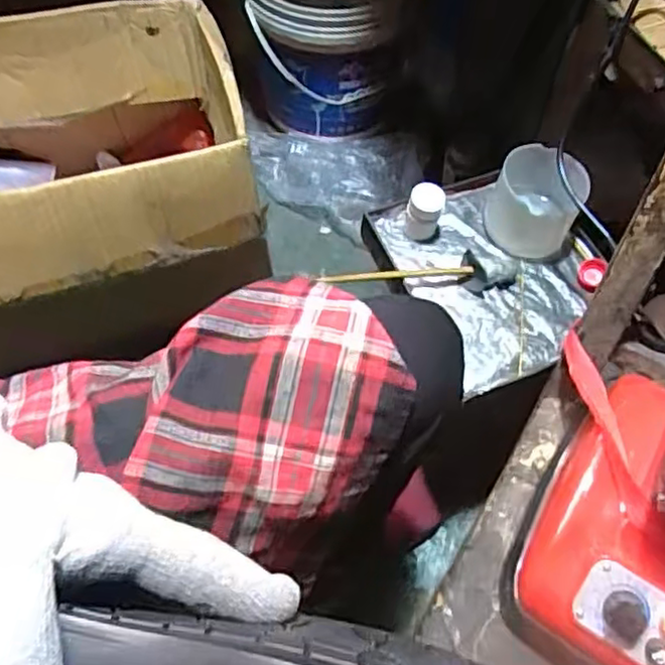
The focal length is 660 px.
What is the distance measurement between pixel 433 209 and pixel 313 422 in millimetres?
339

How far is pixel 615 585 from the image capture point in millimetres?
436

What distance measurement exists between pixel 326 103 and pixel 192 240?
1.371ft

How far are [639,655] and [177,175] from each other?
1.805 feet

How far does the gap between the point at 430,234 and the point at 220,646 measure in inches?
20.73

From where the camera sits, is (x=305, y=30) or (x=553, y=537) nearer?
(x=553, y=537)

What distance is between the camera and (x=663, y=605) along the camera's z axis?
1.413 ft

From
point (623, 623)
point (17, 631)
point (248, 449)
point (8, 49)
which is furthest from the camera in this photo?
point (8, 49)

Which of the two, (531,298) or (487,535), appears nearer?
(487,535)

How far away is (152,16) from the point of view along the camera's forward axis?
0.768m

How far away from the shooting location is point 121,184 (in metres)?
0.642

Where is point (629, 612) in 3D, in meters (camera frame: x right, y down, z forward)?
(0.194, 0.181, 0.429)

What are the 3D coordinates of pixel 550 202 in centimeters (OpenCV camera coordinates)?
(24.3, -14.6, 69.9)

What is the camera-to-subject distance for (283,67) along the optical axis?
3.171 feet

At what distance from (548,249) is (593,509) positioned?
299 mm

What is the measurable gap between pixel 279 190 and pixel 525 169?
49.2 centimetres

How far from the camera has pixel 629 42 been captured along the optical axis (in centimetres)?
52.7

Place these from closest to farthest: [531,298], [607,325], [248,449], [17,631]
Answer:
[17,631]
[248,449]
[607,325]
[531,298]

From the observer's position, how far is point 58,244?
2.186 ft

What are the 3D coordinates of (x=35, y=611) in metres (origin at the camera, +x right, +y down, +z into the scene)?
(-0.090, 0.084, 0.220)

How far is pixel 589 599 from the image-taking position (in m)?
0.441

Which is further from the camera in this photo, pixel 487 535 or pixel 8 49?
pixel 8 49

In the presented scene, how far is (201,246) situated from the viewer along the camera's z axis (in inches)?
27.98
